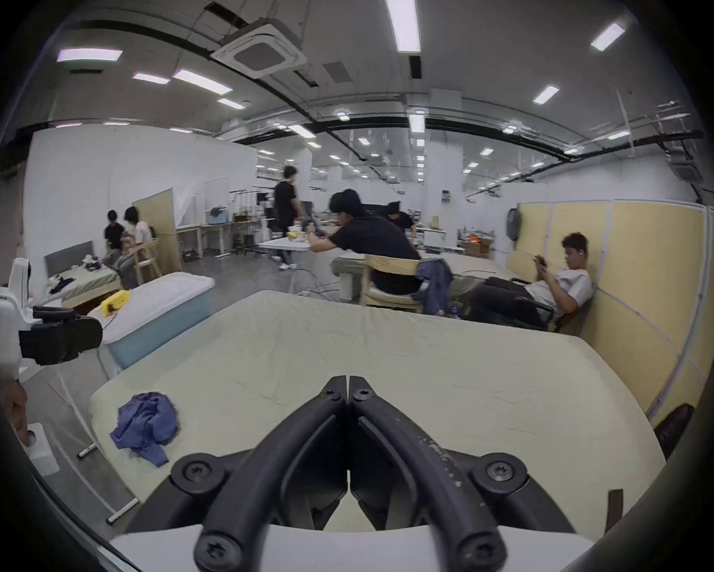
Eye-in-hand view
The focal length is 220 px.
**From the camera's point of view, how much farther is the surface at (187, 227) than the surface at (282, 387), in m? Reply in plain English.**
It's 2.92 metres farther away.

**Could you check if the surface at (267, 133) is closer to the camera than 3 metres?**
Nope

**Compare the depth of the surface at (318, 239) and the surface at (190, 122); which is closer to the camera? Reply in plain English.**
The nearer one is the surface at (318, 239).

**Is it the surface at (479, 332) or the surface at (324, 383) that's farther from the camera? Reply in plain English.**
That's the surface at (479, 332).

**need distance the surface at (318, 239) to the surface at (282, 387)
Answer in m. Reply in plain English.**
That's roughly 1.13 metres.

